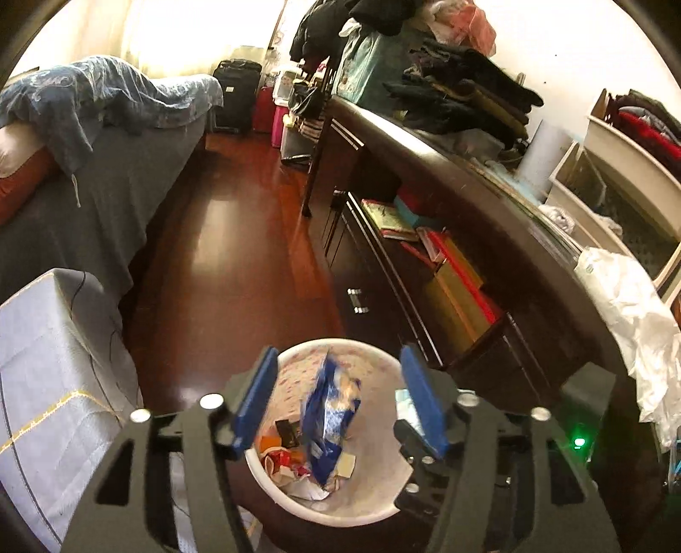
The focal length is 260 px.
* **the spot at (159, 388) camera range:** 54.2 centimetres
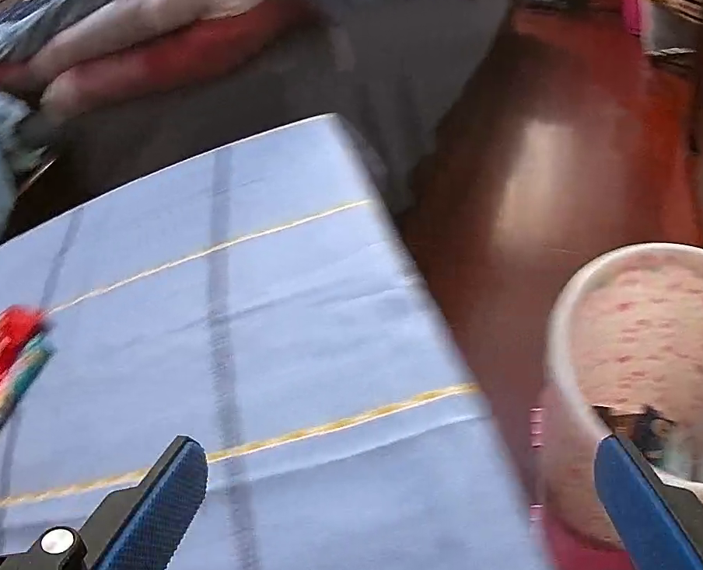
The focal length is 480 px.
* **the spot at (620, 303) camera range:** 37.4 centimetres
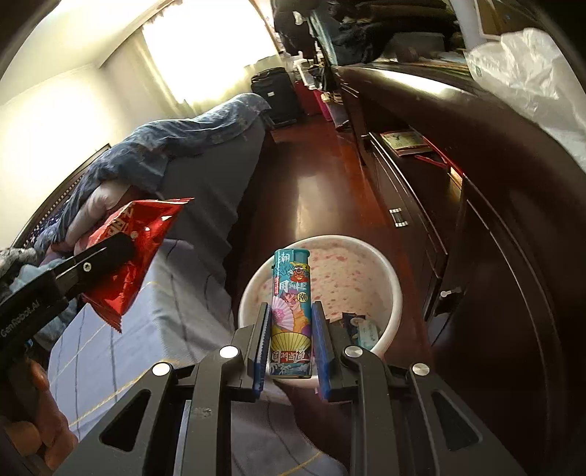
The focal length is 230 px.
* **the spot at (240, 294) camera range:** 92.6 centimetres
